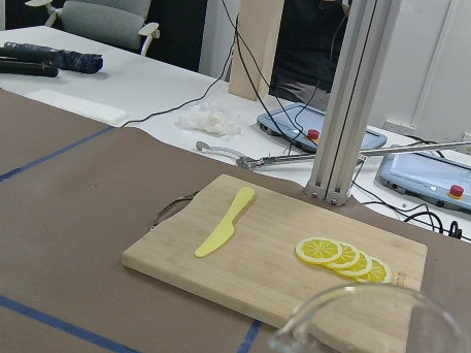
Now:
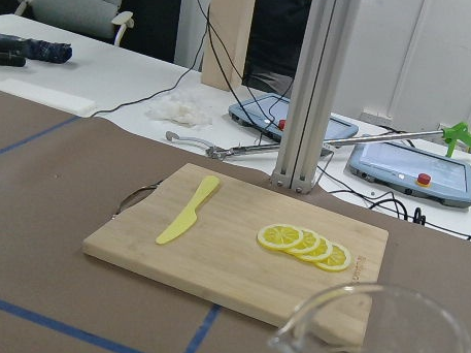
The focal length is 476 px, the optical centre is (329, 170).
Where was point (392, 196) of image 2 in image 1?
[426, 209]
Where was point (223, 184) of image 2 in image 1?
[258, 195]
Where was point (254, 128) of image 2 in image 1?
[283, 138]
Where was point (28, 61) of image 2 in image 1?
[60, 71]
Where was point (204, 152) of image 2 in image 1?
[234, 162]
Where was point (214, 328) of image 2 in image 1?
[256, 346]
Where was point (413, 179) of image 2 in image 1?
[445, 190]
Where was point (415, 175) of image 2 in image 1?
[448, 187]
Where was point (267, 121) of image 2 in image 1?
[296, 131]
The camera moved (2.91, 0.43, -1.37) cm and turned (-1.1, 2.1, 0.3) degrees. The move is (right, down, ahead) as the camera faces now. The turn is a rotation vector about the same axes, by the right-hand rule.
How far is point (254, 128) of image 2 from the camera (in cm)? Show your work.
Match in image 1: (283, 138)
Lens distortion: small
Without the rotation = (283, 138) rotated by (1.1, -2.1, -0.3) degrees = (265, 129)
Disparity in x = 265 − 254 = 11 px
Pixels from centre = 265 − 329 = -64 px
Depth = (focal length × move right − pixels from centre × move ahead) / disparity = (476 × 2.91 − (-64) × (-1.37)) / 11 = (1385.16 − 87.68) / 11 = 1297.48 / 11 = 118.0 cm
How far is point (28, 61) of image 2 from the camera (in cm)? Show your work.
Match in image 1: (60, 71)
Lens distortion: small
Without the rotation = (60, 71) rotated by (1.1, -2.1, -0.3) degrees = (35, 61)
Disparity in x = 35 − 28 = 7 px, too small to triangulate
Depth by eye ≈ 124.9 cm
